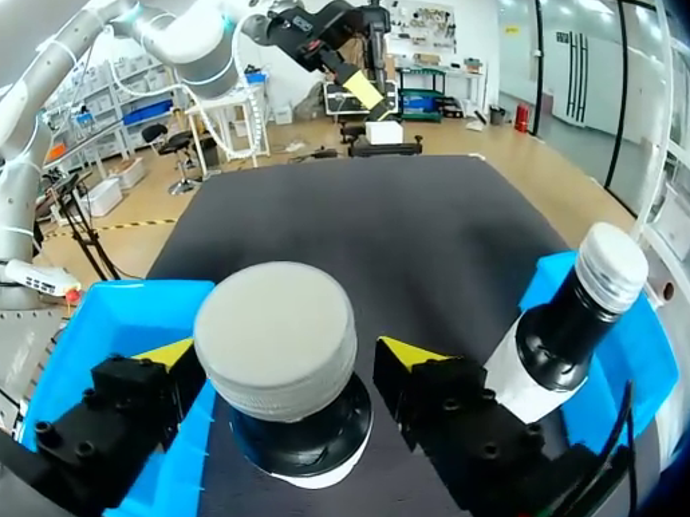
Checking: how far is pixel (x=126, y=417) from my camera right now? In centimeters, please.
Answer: Looks like 4.8 centimeters.
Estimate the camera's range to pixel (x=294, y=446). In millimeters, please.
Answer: Looks like 80 millimeters.
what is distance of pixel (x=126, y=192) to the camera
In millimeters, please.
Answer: Looks like 2261 millimeters.
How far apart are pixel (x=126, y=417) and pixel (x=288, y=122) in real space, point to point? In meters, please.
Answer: Looks like 4.065 meters.
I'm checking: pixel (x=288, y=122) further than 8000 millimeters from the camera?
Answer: no
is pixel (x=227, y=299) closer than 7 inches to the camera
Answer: yes
